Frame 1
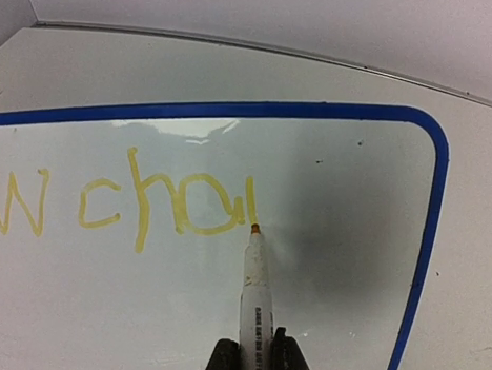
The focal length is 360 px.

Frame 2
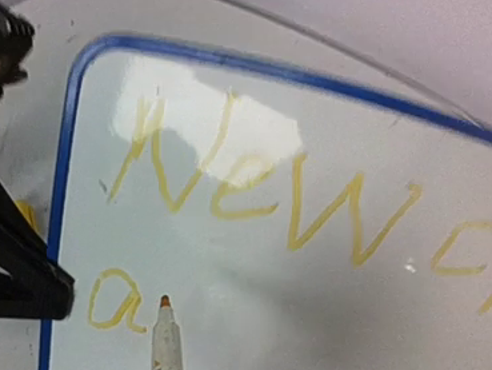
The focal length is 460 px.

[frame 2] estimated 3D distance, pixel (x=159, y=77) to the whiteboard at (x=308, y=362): 4.7 inches
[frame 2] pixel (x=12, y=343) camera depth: 10.4 inches
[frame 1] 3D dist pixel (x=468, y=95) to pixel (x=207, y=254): 17.4 inches
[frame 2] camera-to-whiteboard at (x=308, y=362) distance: 6.6 inches
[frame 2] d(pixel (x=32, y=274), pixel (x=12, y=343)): 5.3 inches
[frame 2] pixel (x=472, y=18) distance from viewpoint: 17.5 inches
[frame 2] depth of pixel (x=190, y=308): 6.7 inches
